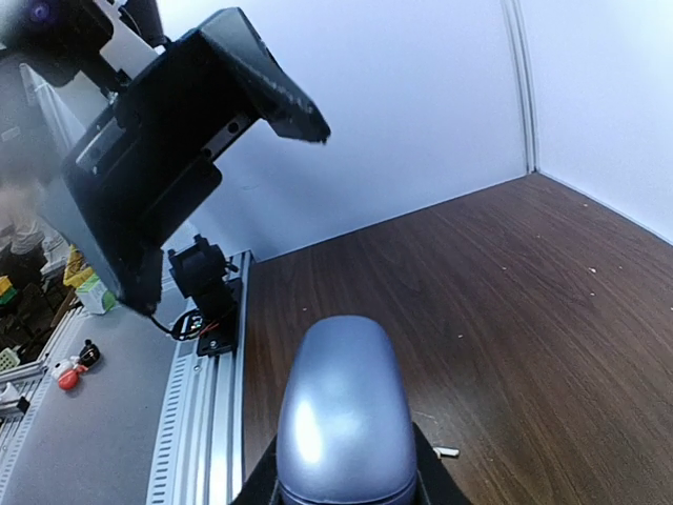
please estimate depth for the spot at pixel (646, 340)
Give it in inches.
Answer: Approx. 12.1 inches.
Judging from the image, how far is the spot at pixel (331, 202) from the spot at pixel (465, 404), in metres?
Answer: Approx. 0.519 metres.
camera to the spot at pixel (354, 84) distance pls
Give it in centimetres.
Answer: Approx. 65.5 centimetres.
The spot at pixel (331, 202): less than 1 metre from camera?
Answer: Yes.
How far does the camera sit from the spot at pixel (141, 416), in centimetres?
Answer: Approx. 42.1 centimetres.
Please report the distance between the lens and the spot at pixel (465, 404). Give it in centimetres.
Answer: Approx. 33.7 centimetres.
